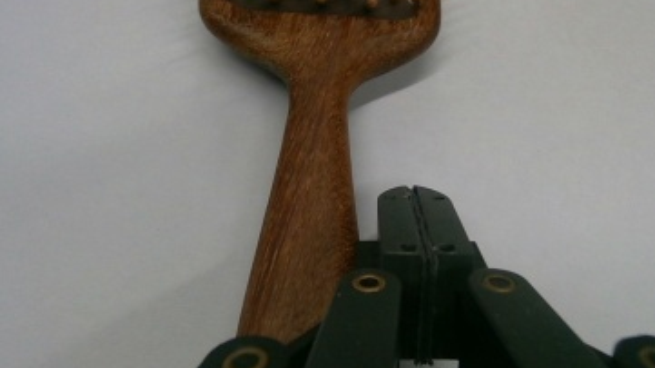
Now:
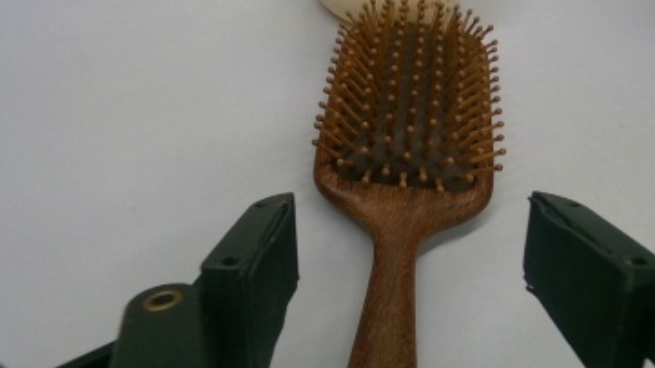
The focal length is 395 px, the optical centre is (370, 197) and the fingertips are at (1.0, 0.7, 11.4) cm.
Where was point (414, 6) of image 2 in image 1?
out of view
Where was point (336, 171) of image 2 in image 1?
out of view
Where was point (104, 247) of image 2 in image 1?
out of view
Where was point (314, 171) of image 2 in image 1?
[199, 2]
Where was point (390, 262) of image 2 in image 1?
[311, 102]
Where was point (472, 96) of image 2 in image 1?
out of view
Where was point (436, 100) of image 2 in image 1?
out of view
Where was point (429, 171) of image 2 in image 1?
out of view
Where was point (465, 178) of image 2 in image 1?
[404, 0]
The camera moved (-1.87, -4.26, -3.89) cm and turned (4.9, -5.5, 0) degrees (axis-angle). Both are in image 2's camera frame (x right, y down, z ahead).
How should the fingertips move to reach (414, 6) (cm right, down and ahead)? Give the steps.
Same point in image 1: out of view, so can't triangulate
Estimated depth ≈ 23.2 cm
Right of the camera = (x - centre x) · depth / focal length = (414 - 370) · 23.2 / 395 = 2.6 cm
Down from the camera = (y - centre y) · depth / focal length = (6 - 197) · 23.2 / 395 = -11.2 cm
From the fingertips = (right, down, depth) - fingertips = (2.6, -11.2, 23.2) - (1.0, 0.7, 11.4) = (1.6, -11.9, 11.8) cm
If I closed now, would that point be between the fingertips? no
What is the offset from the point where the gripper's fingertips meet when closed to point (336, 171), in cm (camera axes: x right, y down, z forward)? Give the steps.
Same point in image 1: out of view, so can't triangulate
Estimated depth ≈ 17.5 cm
Right of the camera = (x - centre x) · depth / focal length = (336 - 370) · 17.5 / 395 = -1.5 cm
Down from the camera = (y - centre y) · depth / focal length = (171 - 197) · 17.5 / 395 = -1.2 cm
From the fingertips = (right, down, depth) - fingertips = (-1.5, -1.2, 17.5) - (1.0, 0.7, 11.4) = (-2.5, -1.9, 6.1) cm
If I closed now, would that point be between the fingertips? no
